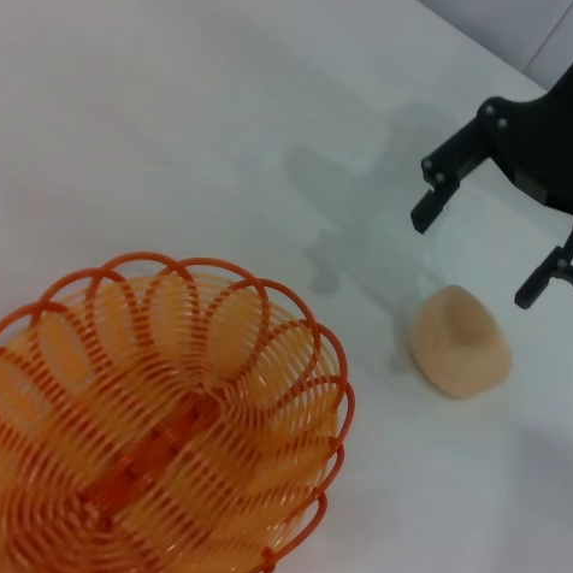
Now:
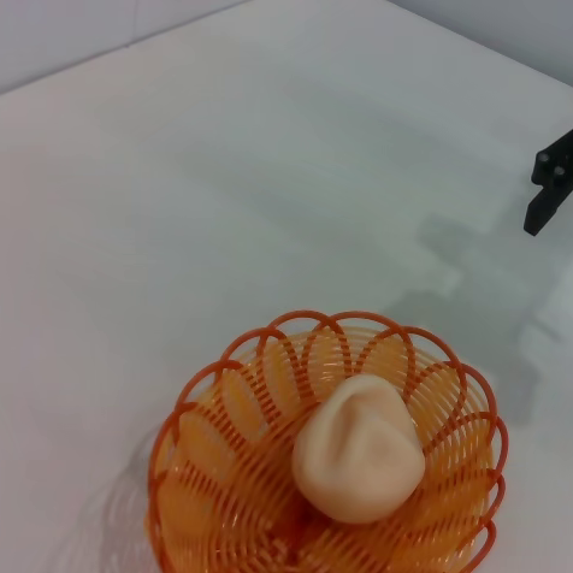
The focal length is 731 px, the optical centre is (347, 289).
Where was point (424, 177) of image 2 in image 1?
[309, 116]
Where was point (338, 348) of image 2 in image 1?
[186, 296]
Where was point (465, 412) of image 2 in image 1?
[315, 374]
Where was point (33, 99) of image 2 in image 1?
out of view
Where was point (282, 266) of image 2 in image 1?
[138, 196]
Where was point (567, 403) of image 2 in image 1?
[423, 367]
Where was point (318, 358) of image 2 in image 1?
[162, 305]
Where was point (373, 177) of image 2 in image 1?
[254, 109]
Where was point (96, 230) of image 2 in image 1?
out of view
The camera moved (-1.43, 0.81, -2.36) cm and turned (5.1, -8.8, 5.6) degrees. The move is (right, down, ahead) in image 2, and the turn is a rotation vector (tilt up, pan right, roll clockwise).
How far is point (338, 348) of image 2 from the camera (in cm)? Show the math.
In image 1: (186, 296)
Lens distortion: small
Without the rotation = (186, 296) rotated by (-5.1, 8.8, -5.6) degrees = (305, 371)
Parallax in x = 305 - 338 = -33 px
Pixels from centre = 305 - 347 = -42 px
Depth = (focal length * move right - pixels from centre * move ahead) / parallax = (731 * (-1.43) - (-42) * (-2.36)) / (-33) = (-1045.33 - 99.12) / (-33) = -1144.45 / (-33) = 34.7 cm
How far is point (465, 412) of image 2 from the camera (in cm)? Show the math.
In image 1: (315, 374)
Lens distortion: small
Without the rotation = (315, 374) rotated by (-5.1, 8.8, -5.6) degrees = (440, 439)
Parallax in y = 439 - 412 = 27 px
Pixels from centre = 439 - 289 = 150 px
Depth = (focal length * move down - pixels from centre * move ahead) / parallax = (731 * 0.81 - 150 * (-2.36)) / 27 = (592.11 - (-354)) / 27 = 946.11 / 27 = 35.0 cm
